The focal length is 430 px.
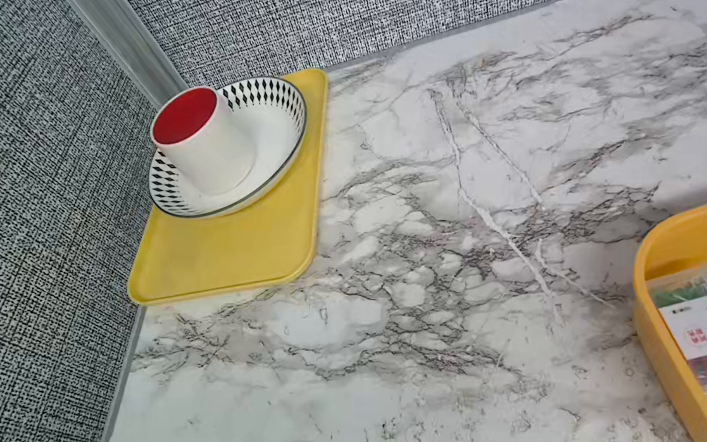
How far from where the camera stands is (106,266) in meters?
0.50

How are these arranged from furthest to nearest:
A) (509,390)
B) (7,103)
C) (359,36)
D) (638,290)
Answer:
(359,36) > (7,103) > (509,390) > (638,290)

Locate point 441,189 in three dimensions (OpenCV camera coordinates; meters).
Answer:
(0.087, -0.026, 0.412)

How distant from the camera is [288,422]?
33.4 centimetres

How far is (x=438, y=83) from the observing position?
496 mm

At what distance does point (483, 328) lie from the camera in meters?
0.33

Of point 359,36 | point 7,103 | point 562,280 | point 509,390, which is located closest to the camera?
point 509,390

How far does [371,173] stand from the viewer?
454mm

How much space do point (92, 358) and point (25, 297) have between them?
90mm

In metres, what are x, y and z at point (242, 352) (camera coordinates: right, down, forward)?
(-0.100, 0.114, 0.385)

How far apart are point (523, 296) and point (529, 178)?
4.40 inches

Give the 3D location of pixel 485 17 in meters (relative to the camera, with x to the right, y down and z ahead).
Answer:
(0.171, -0.241, 0.559)

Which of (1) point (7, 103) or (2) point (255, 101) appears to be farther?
(2) point (255, 101)

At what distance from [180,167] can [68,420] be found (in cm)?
26.2

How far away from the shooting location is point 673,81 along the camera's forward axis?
1.295ft

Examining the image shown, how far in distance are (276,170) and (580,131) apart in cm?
29.6

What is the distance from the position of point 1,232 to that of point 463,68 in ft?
1.61

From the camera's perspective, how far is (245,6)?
576mm

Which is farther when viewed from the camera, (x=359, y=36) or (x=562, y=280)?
(x=359, y=36)

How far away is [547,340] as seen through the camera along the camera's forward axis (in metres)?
0.30

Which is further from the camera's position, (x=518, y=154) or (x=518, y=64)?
(x=518, y=64)

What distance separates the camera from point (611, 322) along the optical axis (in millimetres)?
297

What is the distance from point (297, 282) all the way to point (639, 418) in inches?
11.37
